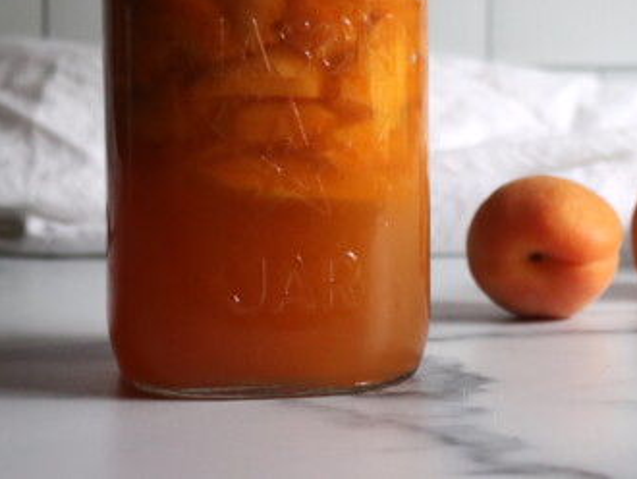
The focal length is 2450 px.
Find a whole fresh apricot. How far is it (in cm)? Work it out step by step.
Position in the image: (543, 246)
Endpoints: (468, 253), (622, 238)
Apparent size = sqrt((622 - 468)^2 + (253 - 238)^2) = 155 px
True size ≈ 5.3 cm
Depth = focal length * true size / apparent size = 2450 * 5.3 / 155 = 83.8 cm
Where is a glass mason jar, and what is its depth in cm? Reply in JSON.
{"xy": [267, 101], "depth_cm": 68.8}
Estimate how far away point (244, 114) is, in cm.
68.7
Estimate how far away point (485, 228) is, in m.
0.837
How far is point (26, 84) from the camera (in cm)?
107.9
